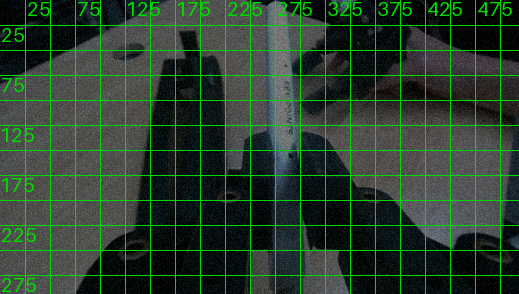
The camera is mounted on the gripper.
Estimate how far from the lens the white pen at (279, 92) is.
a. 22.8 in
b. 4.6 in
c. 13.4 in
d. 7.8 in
b.
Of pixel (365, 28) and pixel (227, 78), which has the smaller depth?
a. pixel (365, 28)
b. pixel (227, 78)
a.
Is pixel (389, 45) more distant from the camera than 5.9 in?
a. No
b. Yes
b.
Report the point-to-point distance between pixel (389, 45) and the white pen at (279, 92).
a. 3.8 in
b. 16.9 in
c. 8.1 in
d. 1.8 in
c.
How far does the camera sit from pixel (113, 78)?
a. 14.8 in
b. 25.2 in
a.
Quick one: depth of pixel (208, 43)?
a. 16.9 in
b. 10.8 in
a.
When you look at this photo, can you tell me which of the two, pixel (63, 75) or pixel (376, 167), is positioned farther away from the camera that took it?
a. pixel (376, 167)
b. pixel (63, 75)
b.
